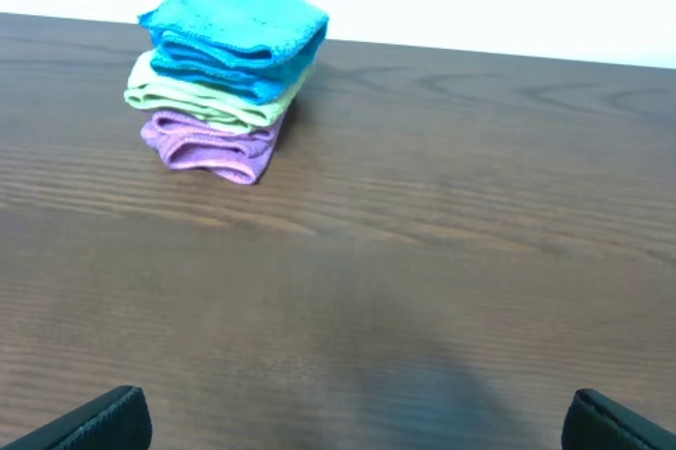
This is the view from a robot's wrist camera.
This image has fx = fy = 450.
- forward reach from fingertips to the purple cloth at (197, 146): 28cm
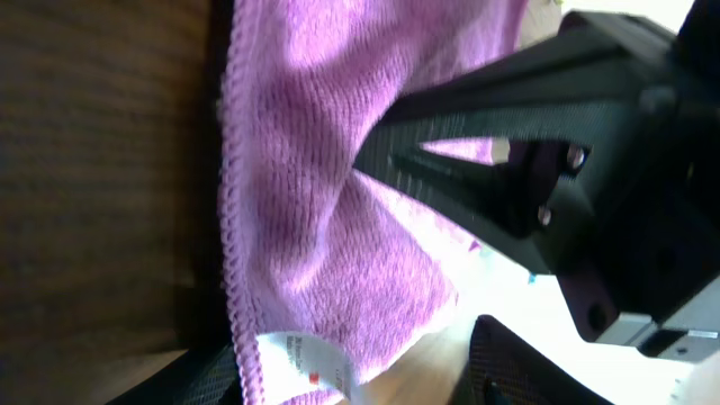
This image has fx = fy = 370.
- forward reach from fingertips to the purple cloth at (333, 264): 3cm
